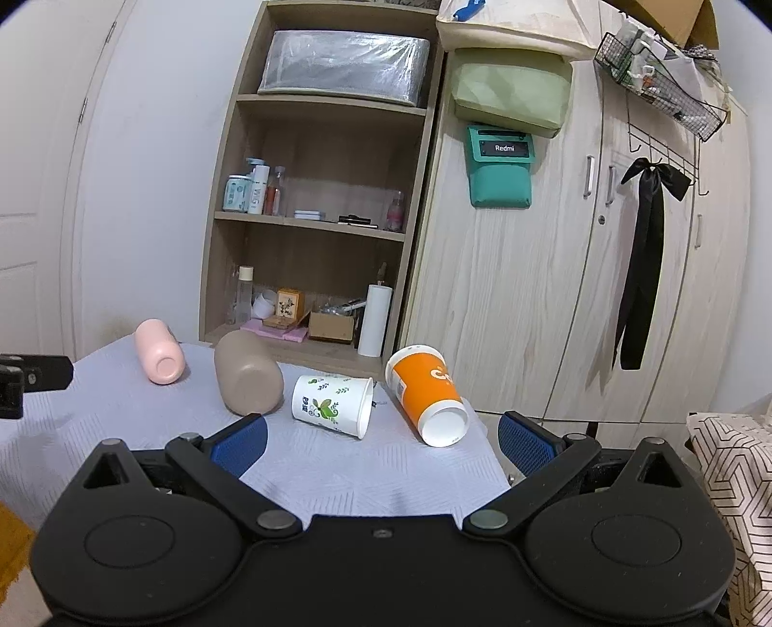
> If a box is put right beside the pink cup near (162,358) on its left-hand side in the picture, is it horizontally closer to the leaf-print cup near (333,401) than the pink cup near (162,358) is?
no
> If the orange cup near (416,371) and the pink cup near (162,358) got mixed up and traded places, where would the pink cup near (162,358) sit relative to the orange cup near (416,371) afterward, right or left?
right
